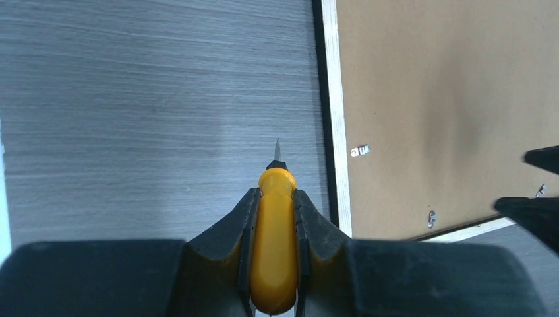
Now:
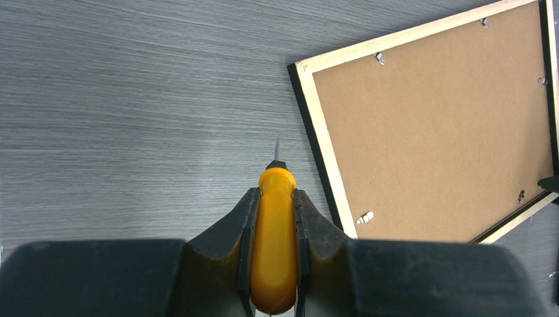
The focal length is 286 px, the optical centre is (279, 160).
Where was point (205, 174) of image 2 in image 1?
[204, 192]
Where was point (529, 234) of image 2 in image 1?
hidden
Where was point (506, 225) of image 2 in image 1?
hidden
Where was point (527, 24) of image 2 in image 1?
out of view
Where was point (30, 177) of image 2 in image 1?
[35, 201]
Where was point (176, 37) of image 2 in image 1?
[169, 57]
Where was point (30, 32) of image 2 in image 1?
[27, 62]
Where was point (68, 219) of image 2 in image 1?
[72, 239]
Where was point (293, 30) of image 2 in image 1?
[291, 40]
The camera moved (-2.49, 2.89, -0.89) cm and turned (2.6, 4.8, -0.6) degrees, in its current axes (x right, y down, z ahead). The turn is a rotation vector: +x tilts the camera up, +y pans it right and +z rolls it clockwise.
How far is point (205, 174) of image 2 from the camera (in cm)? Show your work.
Same point in image 1: (204, 192)
Lens distortion: small
With the camera's turn undone = (204, 192) rotated by (-2.6, -4.8, 0.6) degrees = (177, 205)
Shift in y = 205 - 174 = 31 px
Pixels from centre = 205 - 160 = 45 px
Depth = (focal length * move down - pixels from centre * move ahead) / shift = (286 * 2.89 - 45 * (-0.89)) / 31 = (826.54 - (-40.05)) / 31 = 866.59 / 31 = 28.0 cm
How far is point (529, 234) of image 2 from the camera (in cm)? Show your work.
Same point in image 1: hidden, so can't triangulate
Depth by eye ≈ 49.8 cm
